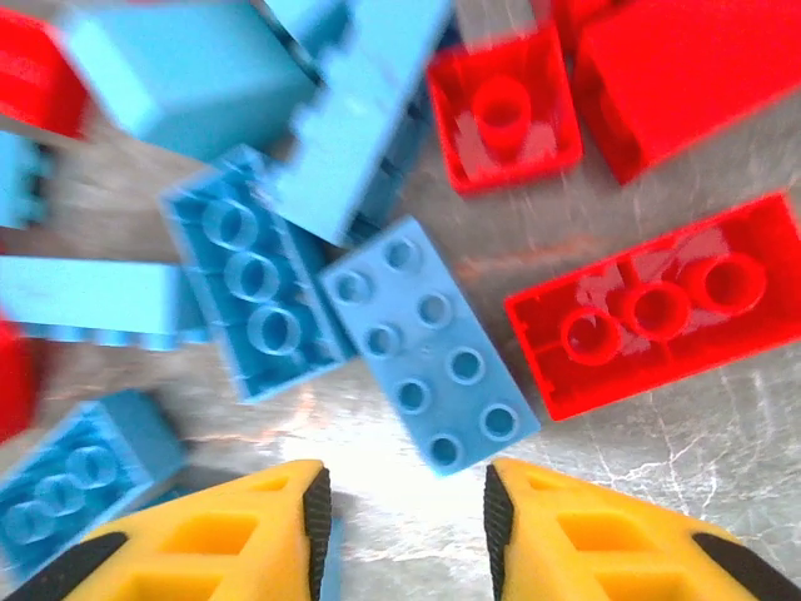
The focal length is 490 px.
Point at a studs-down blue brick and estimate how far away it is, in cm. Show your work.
Pixel: (254, 263)
Opposite edges: (214, 164), (305, 380)
Size in the image = sqrt((305 - 214)^2 + (380 - 164)^2) = 234 px
Real size ≈ 6.4 cm
Depth = focal length * real size / size in the image = 490 * 6.4 / 234 = 13.4 cm
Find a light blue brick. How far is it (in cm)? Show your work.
Pixel: (195, 78)
Opposite edges: (88, 85), (306, 74)
Size in the image = sqrt((306 - 88)^2 + (85 - 74)^2) = 218 px
Real size ≈ 5.3 cm
Depth = focal length * real size / size in the image = 490 * 5.3 / 218 = 11.9 cm
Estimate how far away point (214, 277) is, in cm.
13.7
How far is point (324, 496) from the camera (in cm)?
8.9
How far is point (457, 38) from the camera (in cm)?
12.3
